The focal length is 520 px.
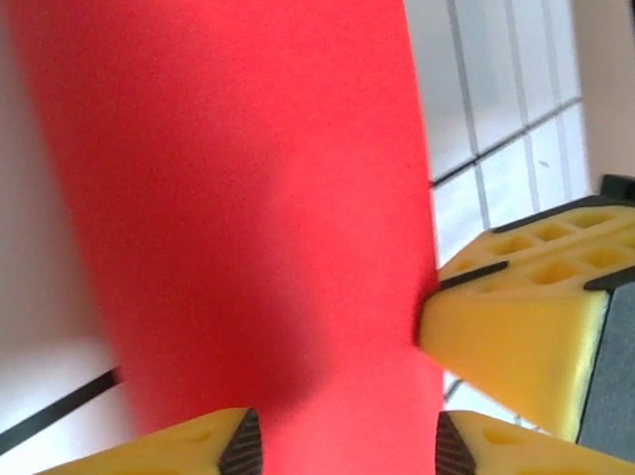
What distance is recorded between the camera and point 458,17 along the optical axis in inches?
11.02

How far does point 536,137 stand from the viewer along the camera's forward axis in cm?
38.7

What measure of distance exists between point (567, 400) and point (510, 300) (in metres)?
0.02

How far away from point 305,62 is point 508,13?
0.981 feet

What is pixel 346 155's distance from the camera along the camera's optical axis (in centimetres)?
11.0

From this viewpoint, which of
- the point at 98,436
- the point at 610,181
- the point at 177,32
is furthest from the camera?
the point at 610,181

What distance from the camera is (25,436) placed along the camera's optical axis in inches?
4.17

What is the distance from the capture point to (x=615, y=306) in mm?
99

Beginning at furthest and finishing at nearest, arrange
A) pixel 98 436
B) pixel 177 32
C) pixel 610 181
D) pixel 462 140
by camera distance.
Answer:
pixel 462 140 > pixel 610 181 > pixel 98 436 > pixel 177 32

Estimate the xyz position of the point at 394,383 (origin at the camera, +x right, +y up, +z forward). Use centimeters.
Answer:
(1.9, -3.5, 12.6)

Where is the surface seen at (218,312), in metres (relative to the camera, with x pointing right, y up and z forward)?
(-0.021, -0.016, 0.111)

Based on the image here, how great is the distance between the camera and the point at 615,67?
0.53 meters

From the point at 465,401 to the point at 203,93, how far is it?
0.747 ft

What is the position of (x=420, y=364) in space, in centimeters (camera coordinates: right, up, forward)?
(2.6, -3.1, 12.8)

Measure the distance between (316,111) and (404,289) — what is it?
0.04 meters

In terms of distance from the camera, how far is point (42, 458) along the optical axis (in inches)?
4.27

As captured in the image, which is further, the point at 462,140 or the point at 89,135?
the point at 462,140

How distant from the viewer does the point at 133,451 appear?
0.246 feet

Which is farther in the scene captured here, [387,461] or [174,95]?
[387,461]

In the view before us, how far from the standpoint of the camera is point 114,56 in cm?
9.6

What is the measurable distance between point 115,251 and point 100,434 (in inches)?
1.70

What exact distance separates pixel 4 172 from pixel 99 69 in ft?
0.10
